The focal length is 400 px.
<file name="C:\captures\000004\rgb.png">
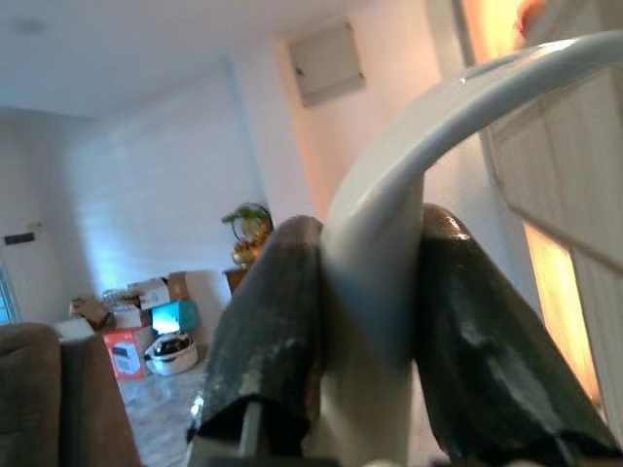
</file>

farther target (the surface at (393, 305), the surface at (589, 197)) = the surface at (589, 197)
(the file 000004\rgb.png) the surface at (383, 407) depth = 0.080 m
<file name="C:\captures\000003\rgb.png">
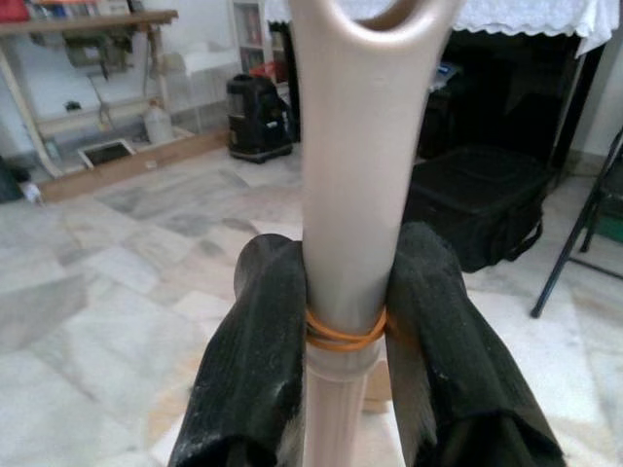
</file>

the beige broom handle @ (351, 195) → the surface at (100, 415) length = 1.063 m
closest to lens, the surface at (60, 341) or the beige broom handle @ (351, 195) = the beige broom handle @ (351, 195)
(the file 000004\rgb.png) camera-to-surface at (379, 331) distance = 0.073 m
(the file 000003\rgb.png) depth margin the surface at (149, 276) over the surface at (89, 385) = 0.315 m
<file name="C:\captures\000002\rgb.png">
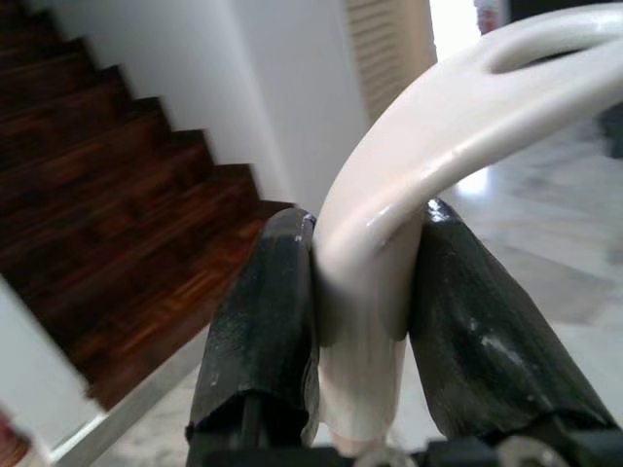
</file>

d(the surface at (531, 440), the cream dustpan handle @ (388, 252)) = 0.056 m
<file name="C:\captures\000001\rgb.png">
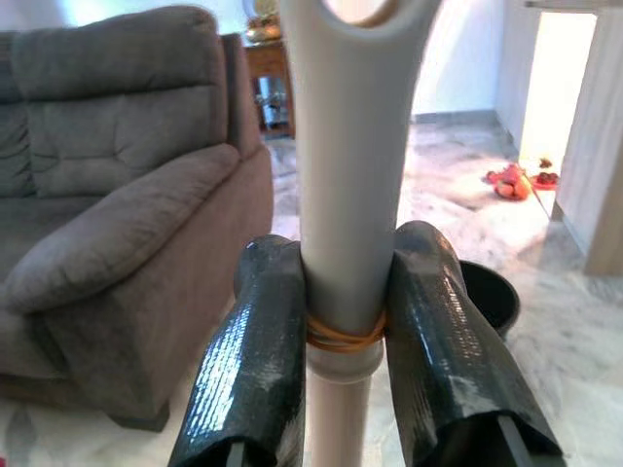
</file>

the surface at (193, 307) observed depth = 0.950 m
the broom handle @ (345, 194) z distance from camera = 0.070 m
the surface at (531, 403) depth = 0.063 m
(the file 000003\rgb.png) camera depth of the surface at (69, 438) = 0.873 m
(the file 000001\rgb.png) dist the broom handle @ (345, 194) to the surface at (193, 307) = 0.947 m
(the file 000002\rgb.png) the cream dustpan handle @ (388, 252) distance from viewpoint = 0.064 m
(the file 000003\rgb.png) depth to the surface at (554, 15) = 1.155 m
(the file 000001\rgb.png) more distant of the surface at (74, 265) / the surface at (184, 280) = the surface at (184, 280)
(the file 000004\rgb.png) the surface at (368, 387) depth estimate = 0.078 m
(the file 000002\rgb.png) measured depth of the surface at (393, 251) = 0.064 m
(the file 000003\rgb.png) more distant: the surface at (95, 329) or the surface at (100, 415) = the surface at (95, 329)
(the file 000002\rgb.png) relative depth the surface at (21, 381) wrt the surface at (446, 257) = 0.787 m
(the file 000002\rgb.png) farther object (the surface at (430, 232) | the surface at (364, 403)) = the surface at (364, 403)
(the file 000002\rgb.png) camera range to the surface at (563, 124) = 0.082 m
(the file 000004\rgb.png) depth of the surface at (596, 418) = 0.075 m
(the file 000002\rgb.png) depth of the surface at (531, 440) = 0.082 m
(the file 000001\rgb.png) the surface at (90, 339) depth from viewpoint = 0.821 m
